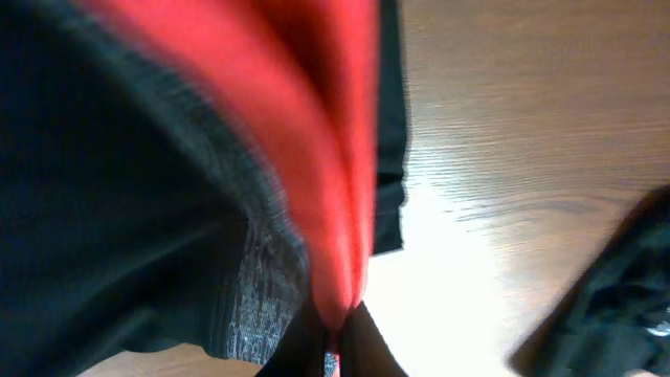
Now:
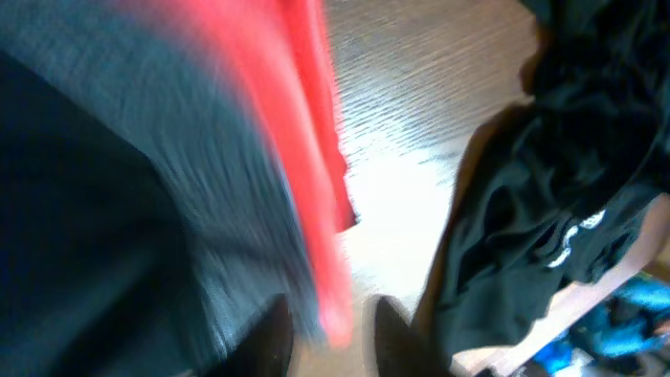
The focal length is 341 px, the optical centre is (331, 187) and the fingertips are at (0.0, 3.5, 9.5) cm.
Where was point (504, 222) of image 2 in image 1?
[640, 275]
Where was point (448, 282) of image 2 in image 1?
[577, 309]
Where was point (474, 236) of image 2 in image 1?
[613, 278]
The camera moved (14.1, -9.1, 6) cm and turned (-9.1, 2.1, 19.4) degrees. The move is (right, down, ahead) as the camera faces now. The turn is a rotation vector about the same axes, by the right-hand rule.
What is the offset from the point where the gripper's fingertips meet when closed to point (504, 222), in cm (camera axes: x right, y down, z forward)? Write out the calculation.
Same point in image 1: (640, 275)
Lens distortion: small
Without the rotation = (640, 275) rotated by (9.1, -2.1, -19.4) degrees = (619, 118)
Parallax in x = 619 - 504 = 115 px
Pixels from centre = 619 - 331 = 288 px
Depth = (focal length * move right - pixels from centre * move ahead) / parallax = (341 * 14.1 - 288 * 6) / 115 = (4808.1 - 1728) / 115 = 3080.1 / 115 = 26.8 cm
Right of the camera = (x - centre x) * depth / focal length = (504 - 331) * 26.8 / 341 = 13.6 cm
Down from the camera = (y - centre y) * depth / focal length = (222 - 187) * 26.8 / 341 = 2.8 cm
From the fingertips = (right, down, depth) - fingertips = (13.6, 2.8, 26.8) - (0.0, 3.5, 9.5) = (13.6, -0.7, 17.3) cm
Between the fingers? no
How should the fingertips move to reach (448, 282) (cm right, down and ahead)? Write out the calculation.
Same point in image 1: (577, 309)
Lens distortion: small
Without the rotation = (577, 309) rotated by (9.1, -2.1, -19.4) degrees = (569, 169)
Parallax in x = 569 - 448 = 121 px
Pixels from centre = 569 - 331 = 238 px
Depth = (focal length * move right - pixels from centre * move ahead) / parallax = (341 * 14.1 - 238 * 6) / 121 = (4808.1 - 1428) / 121 = 3380.1 / 121 = 27.9 cm
Right of the camera = (x - centre x) * depth / focal length = (448 - 331) * 27.9 / 341 = 9.6 cm
Down from the camera = (y - centre y) * depth / focal length = (282 - 187) * 27.9 / 341 = 7.8 cm
From the fingertips = (right, down, depth) - fingertips = (9.6, 7.8, 27.9) - (0.0, 3.5, 9.5) = (9.6, 4.3, 18.4) cm
Between the fingers? no
